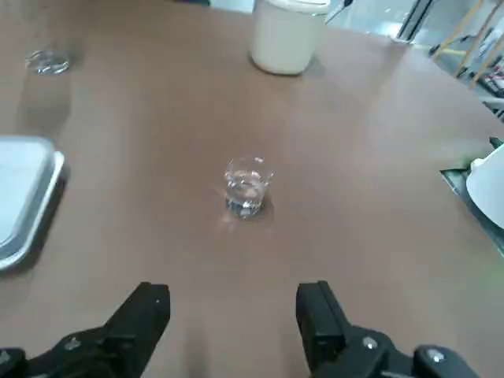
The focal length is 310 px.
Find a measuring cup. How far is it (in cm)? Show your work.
Pixel: (247, 186)
Edge pixels: (223, 179), (266, 192)
Apparent span = √((266 − 223)² + (192 − 179)²) = 45 px
True span ≈ 5.5 cm
Depth = focal length × true span ÷ apparent span = 310 × 5.5 ÷ 45 = 37.9 cm
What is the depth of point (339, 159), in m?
0.477
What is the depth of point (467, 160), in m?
0.552
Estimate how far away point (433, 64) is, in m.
0.832
